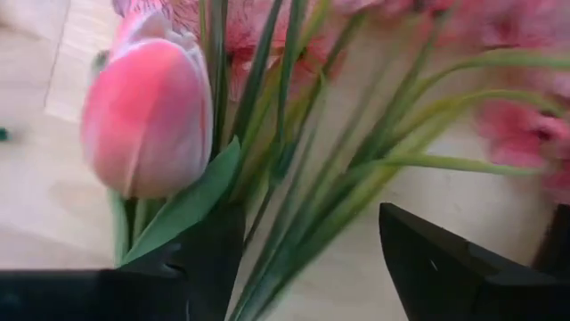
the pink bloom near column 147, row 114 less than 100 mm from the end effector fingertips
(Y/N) Y
